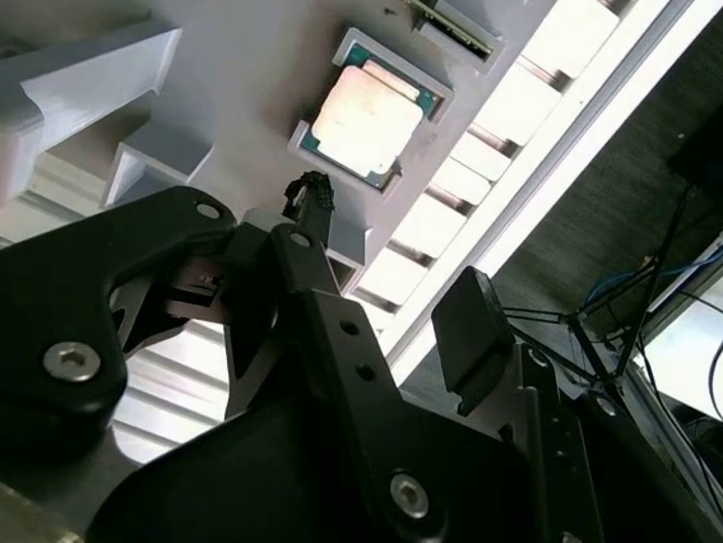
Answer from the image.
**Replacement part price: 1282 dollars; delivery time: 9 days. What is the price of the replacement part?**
The replacement part costs 1282 dollars.

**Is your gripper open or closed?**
It is open.

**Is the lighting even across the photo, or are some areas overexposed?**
It is uneven, with some bright surfaces washed out and overexposed.

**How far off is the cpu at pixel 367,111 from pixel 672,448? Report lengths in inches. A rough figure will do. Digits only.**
45

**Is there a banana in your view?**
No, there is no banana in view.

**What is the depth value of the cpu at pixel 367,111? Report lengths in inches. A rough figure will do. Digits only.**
9

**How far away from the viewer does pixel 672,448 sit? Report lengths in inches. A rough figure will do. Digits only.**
42

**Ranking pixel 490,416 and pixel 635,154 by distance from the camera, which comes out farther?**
pixel 635,154

